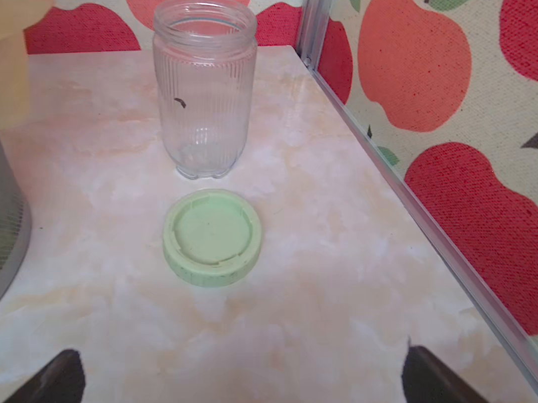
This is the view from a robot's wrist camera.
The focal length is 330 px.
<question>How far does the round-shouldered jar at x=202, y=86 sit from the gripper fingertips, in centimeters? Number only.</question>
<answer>18.9</answer>
